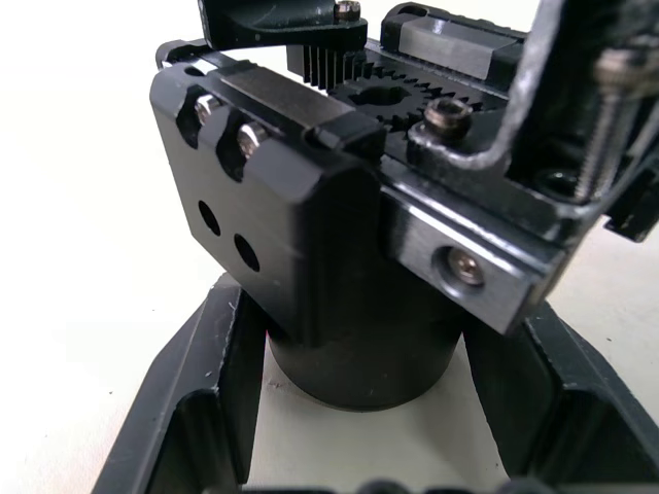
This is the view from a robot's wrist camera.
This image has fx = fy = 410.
Q1. Who is nearer to the camera, the spot at (428, 206) or the spot at (262, 360)?
A1. the spot at (428, 206)

Q2. The spot at (223, 29) and the spot at (262, 360): distance, in centimeters? No need to be exact. Don't use digits.
A2. six centimetres

Q3. Find the distance between the spot at (417, 37) and the camera. Measure in centimeters. No need to be exact. Don't use digits.
A3. seven centimetres

Q4. distance camera the spot at (216, 315)
Measure in centimeters. No need to be exact. Don't use digits.
A4. seven centimetres

Q5. Find the distance between the spot at (257, 301) and the camera. Measure in centimeters. No need to be exact. Don't use digits.
A5. six centimetres

Q6. Straight-line distance, the spot at (428, 206) to the spot at (417, 37), in centimeters? No need to be exact. Don't use digits.
A6. three centimetres

